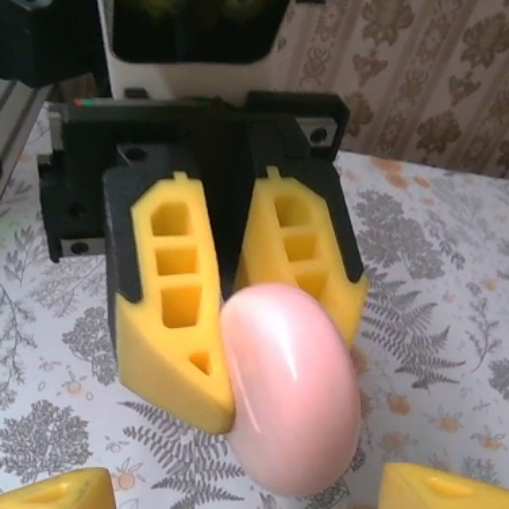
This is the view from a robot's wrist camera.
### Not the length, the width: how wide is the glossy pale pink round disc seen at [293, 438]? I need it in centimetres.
2.8 centimetres.

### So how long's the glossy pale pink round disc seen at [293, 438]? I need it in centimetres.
4.6 centimetres.

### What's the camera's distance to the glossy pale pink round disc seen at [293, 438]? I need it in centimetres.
10.7 centimetres.

